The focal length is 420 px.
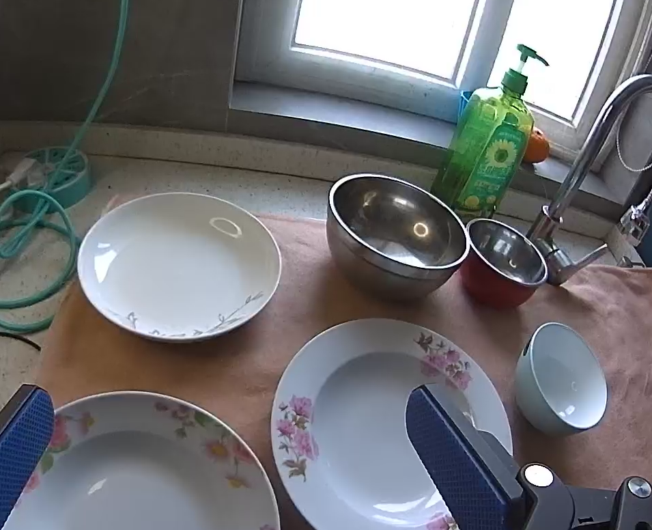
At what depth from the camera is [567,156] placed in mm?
706

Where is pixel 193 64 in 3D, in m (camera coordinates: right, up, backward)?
(-0.148, 0.241, -0.444)

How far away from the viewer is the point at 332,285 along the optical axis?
0.383 meters

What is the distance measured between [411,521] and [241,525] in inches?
4.64

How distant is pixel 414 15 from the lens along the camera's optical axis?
0.561 meters

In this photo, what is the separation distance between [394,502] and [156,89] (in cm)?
50.1

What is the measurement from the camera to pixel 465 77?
23.90 inches

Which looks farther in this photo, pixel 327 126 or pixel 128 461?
pixel 327 126

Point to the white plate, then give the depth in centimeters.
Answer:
(179, 266), 35.0 centimeters

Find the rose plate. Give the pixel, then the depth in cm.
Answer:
[137, 522], 20.1 cm

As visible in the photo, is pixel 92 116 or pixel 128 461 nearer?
pixel 128 461

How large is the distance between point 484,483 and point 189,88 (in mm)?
507

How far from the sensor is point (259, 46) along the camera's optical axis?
54.0 centimetres

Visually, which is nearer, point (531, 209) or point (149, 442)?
point (149, 442)

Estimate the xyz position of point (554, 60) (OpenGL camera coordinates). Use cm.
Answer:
(45.5, 37.2, -64.5)

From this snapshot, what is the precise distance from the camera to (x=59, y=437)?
200mm

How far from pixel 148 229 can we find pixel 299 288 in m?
0.153

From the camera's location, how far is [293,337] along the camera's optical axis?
1.091 feet

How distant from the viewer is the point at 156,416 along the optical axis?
0.232 metres
